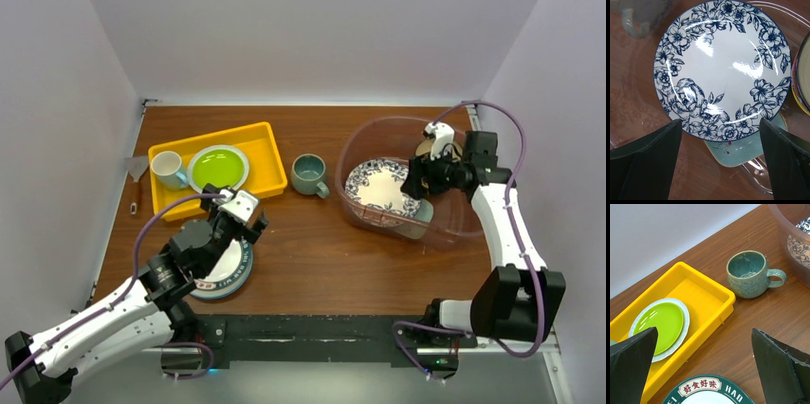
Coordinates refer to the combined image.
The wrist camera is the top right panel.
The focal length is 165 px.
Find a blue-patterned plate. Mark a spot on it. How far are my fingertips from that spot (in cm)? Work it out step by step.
Where the fingertips would meet: at (720, 122), depth ~ 14.9 cm
Blue-patterned plate: at (722, 68), depth ~ 26.5 cm
Forward = object depth - fingertip depth = 26.5 - 14.9 = 11.6 cm
Right of the fingertips ~ 0.3 cm
Down from the fingertips ~ -7.2 cm
Distance = sqrt(forward**2 + right**2 + down**2) = sqrt(11.6**2 + 0.3**2 + (-7.2)**2) = 13.7 cm
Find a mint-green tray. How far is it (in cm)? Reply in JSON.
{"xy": [751, 152], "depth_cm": 27.7}
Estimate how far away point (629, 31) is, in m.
0.26
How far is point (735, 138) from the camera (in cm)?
25.2
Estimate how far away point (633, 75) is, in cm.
33.8
